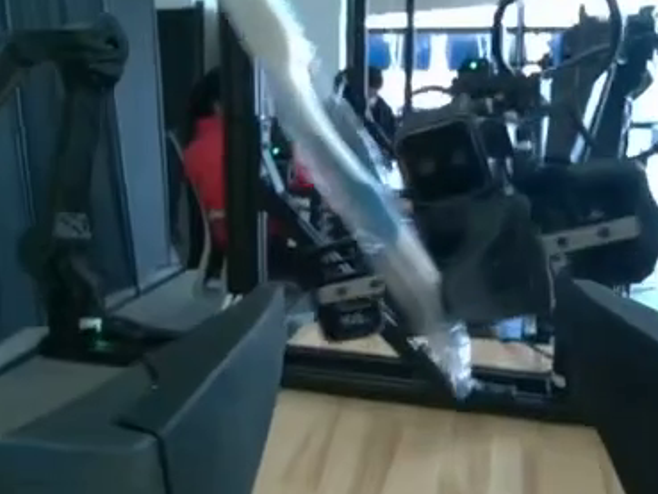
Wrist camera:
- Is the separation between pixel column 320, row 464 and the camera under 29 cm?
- Nope.
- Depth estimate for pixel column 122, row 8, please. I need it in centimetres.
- 319.4 cm.
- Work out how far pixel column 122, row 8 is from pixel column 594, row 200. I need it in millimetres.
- 3428 mm.
